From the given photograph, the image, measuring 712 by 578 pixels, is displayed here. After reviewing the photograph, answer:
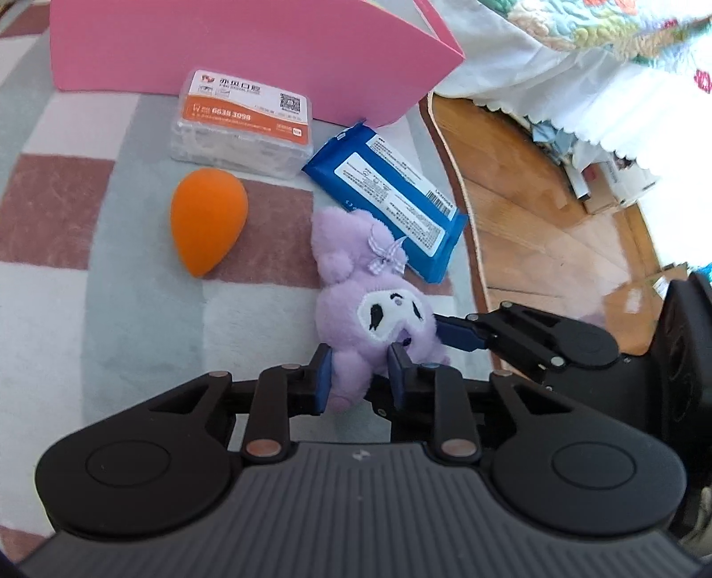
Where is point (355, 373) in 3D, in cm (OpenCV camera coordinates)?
(-0.1, 4.6, 15.0)

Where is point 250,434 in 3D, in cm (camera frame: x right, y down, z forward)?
(-2.4, 3.5, 6.4)

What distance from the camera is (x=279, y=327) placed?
174mm

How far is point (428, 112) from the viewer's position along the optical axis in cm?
36.6

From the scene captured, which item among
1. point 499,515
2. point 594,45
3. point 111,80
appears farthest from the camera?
point 594,45

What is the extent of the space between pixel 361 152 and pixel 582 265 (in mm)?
540

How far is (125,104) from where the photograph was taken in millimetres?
158

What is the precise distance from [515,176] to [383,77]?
0.347 m

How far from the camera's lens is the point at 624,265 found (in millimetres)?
918

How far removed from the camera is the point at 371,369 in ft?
0.510

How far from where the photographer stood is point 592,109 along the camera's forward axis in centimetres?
45.2

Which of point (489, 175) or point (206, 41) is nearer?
point (206, 41)

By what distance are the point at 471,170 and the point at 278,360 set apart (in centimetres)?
32.8

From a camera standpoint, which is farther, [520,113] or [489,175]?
[520,113]

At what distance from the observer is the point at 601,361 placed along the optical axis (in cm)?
13.7

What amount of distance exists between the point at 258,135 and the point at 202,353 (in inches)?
4.83

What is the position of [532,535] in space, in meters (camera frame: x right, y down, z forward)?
(0.028, 0.041, 0.035)

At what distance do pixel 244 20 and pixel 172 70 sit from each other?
59mm

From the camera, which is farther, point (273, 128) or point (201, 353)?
point (273, 128)

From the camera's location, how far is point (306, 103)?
20.3cm

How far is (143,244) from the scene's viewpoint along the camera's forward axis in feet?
0.477

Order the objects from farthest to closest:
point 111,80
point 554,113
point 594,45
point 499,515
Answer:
point 554,113 → point 594,45 → point 111,80 → point 499,515

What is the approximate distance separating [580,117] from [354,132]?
0.521 metres
